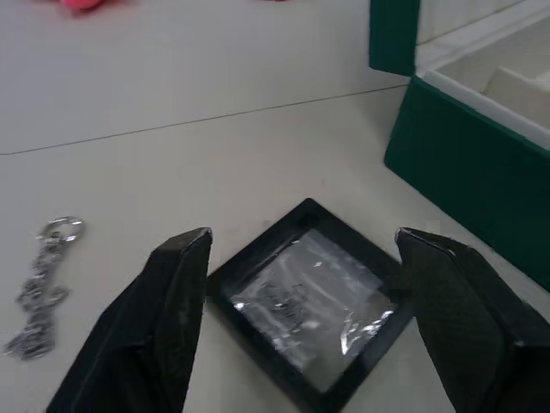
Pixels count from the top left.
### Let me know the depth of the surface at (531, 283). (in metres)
0.165 metres

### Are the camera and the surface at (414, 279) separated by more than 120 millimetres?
No

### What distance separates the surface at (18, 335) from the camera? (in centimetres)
14.5 centimetres

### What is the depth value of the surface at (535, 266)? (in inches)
6.3 inches

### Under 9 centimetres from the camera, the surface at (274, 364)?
No

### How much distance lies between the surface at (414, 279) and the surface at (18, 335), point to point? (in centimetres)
16.2 centimetres

